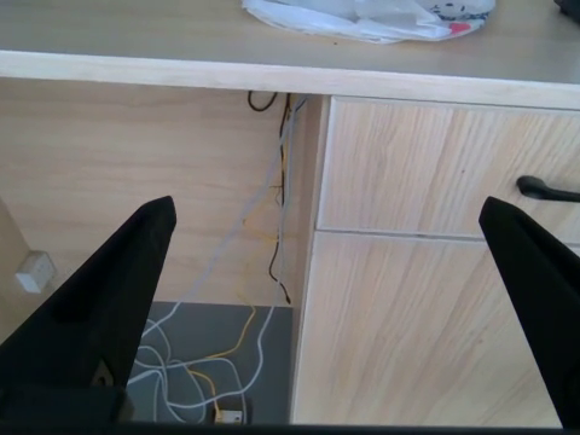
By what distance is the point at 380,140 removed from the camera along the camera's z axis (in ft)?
1.002

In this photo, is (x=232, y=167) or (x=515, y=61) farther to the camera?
(x=232, y=167)

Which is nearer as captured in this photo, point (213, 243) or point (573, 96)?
point (573, 96)

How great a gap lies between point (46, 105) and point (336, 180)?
76.8 centimetres

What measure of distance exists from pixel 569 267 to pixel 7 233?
121.6 cm

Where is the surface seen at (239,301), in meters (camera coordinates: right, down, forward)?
(-0.152, 0.257, 1.228)

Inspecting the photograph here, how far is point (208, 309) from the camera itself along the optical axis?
1.213m

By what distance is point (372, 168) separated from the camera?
32.2cm

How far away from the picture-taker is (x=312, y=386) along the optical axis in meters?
0.572

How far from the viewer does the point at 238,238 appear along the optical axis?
1.054 m

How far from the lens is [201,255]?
110.6 cm

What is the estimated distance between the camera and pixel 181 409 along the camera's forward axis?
102.7 cm

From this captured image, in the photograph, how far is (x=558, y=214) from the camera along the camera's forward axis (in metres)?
0.343

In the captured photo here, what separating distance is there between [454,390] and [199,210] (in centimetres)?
68.6

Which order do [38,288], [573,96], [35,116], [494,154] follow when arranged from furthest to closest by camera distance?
[38,288], [35,116], [494,154], [573,96]

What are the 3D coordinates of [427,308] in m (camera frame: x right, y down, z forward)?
(0.153, 0.102, 0.441)

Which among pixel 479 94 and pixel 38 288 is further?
pixel 38 288

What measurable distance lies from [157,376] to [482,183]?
3.362ft

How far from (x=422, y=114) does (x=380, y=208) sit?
0.091m

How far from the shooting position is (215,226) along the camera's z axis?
1.033 metres

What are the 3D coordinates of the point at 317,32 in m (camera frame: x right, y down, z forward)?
(0.022, -0.148, 0.321)

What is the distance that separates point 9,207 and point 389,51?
1069mm

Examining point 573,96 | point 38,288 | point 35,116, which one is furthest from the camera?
point 38,288
